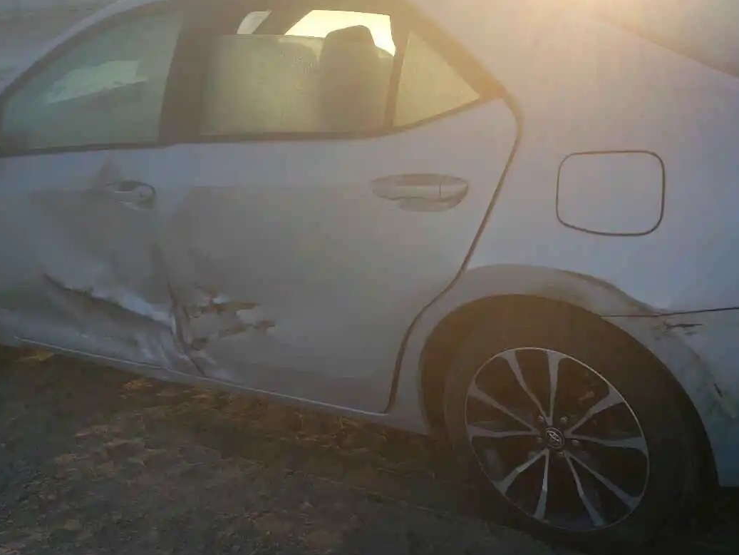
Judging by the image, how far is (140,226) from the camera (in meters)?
2.80

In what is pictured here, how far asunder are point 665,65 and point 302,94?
3.45ft

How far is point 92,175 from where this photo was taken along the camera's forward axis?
2915 mm

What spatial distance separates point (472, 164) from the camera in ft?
6.83

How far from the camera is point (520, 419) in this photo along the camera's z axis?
2.30 meters

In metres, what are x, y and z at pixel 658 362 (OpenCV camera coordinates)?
(0.68, 0.20, 1.98)

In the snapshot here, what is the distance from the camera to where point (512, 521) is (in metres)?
2.47

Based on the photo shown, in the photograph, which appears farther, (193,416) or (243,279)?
(193,416)

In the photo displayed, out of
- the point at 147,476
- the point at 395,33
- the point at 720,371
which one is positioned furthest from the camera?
the point at 147,476

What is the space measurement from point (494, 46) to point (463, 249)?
1.73ft

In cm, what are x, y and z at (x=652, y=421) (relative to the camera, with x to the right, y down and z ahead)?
(69, 35, 203)

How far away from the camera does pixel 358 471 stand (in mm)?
2856

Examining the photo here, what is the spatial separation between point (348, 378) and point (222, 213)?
62cm

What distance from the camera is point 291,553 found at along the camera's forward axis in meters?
2.52

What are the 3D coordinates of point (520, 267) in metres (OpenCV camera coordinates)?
(0.36, -0.02, 2.01)

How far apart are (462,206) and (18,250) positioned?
1953 mm

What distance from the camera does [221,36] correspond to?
2.69 m

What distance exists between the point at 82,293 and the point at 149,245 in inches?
20.4

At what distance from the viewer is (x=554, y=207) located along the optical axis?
6.43 ft

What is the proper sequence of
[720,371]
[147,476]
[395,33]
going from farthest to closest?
[147,476] > [395,33] > [720,371]

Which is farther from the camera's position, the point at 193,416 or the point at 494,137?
the point at 193,416

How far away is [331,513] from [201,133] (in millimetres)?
1249

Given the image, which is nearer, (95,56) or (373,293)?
(373,293)
